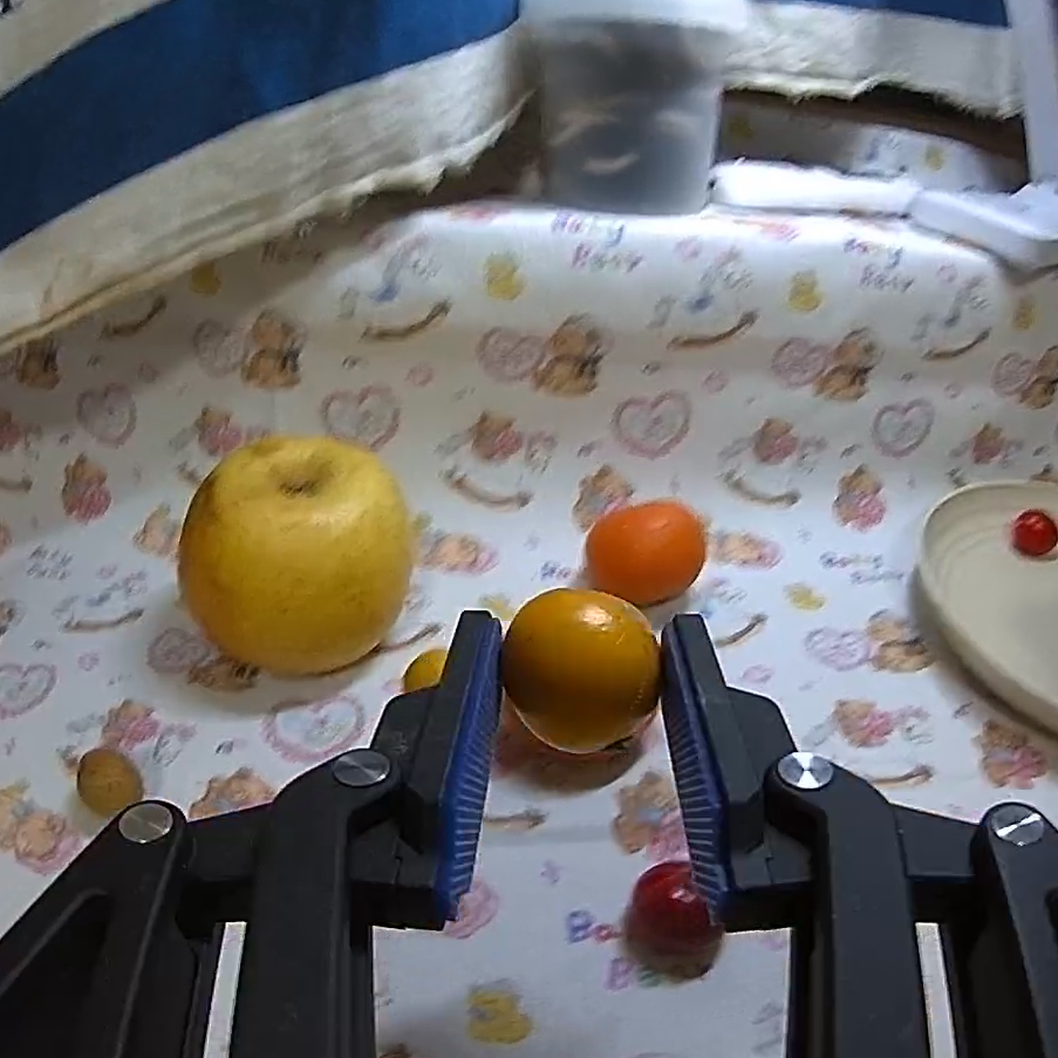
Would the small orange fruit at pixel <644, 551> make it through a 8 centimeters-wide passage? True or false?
true
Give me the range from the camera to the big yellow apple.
Depth: 21.7 centimeters.
